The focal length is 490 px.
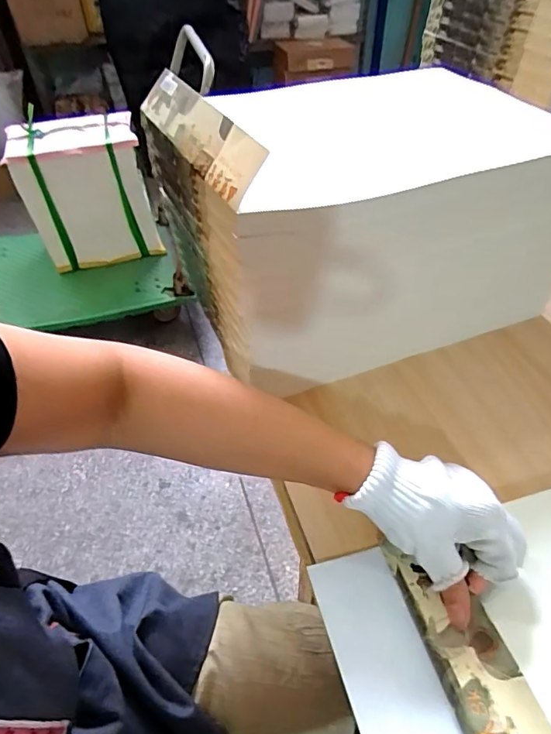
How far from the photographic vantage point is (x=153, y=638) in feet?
1.468

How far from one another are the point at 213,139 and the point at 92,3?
7.730 ft

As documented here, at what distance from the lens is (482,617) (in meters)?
0.308

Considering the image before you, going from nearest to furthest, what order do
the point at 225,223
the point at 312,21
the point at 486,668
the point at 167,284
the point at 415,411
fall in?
1. the point at 486,668
2. the point at 225,223
3. the point at 415,411
4. the point at 167,284
5. the point at 312,21

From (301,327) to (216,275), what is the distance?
0.087 m

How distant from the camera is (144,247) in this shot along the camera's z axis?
1772 mm

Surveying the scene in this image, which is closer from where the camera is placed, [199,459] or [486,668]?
[486,668]

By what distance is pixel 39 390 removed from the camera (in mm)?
298

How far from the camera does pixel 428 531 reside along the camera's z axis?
12.44 inches

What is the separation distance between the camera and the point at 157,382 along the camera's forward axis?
0.350 metres

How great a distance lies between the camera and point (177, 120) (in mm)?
444

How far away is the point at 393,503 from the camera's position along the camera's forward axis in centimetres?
31.8

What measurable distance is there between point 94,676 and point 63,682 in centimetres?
12.6

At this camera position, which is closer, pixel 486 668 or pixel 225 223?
pixel 486 668

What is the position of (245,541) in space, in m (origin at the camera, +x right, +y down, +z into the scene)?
(-0.076, 0.456, 1.220)

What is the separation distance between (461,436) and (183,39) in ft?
5.071

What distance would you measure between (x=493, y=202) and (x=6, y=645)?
1.595ft

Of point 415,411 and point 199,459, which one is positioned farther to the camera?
point 415,411

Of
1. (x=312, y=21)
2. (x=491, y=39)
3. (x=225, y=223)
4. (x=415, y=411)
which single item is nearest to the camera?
(x=225, y=223)

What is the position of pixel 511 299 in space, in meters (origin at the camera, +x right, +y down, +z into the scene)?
(0.269, -0.074, 0.548)

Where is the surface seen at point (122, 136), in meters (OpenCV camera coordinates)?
(-0.470, -0.702, 1.591)

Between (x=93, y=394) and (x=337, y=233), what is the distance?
0.215 metres

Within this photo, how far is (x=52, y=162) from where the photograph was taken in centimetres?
162.2
